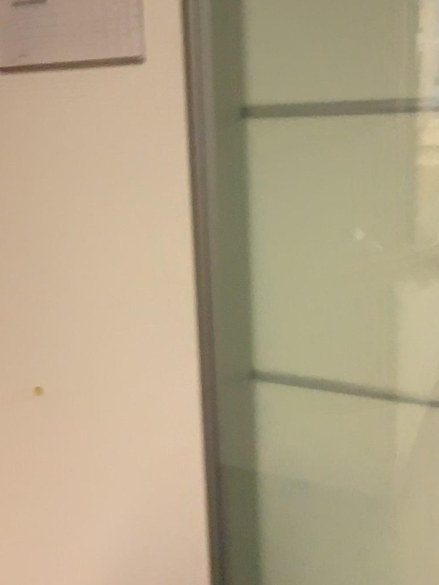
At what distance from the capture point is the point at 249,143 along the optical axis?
0.86m

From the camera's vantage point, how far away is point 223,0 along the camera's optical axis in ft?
2.72

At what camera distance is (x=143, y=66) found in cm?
80

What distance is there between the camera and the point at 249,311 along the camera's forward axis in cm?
90

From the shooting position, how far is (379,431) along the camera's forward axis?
0.93 meters

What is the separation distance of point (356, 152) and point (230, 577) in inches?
23.3

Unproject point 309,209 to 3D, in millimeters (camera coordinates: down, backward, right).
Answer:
(-104, -878, 112)

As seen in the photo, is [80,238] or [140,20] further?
[80,238]

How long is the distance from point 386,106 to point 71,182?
1.29 ft

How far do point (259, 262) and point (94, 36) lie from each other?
34 centimetres

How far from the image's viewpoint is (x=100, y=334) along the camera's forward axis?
93 centimetres

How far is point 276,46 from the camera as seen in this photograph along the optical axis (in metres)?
0.83

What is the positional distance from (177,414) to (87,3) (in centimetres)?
51

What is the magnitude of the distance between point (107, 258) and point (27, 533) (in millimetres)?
469

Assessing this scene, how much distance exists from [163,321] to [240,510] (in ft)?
0.95

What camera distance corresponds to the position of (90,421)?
97 cm

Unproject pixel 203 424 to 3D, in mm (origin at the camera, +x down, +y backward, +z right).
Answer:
(163, -893, -20)

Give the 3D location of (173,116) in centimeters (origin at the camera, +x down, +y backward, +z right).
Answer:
(-20, -81, -5)

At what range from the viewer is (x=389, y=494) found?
37.1 inches
